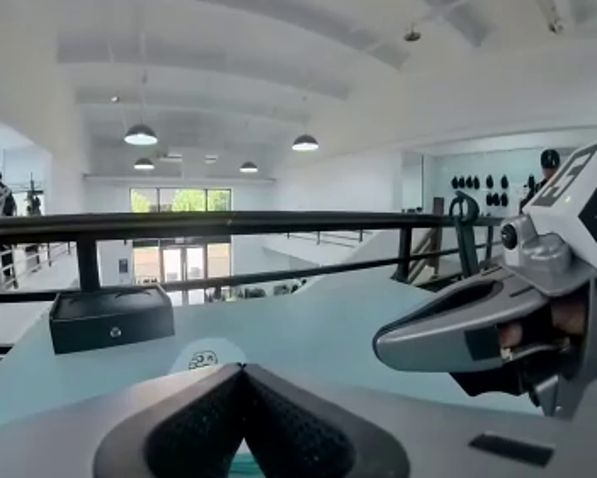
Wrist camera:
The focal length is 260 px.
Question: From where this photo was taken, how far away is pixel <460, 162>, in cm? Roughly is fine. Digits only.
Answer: 536

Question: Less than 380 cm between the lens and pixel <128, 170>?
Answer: nope

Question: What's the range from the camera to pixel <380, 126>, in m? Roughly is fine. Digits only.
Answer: 5.22

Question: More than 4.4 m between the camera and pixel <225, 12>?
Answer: nope

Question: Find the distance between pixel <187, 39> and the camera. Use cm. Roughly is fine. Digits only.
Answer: 311

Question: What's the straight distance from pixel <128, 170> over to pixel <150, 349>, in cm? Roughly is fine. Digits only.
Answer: 669

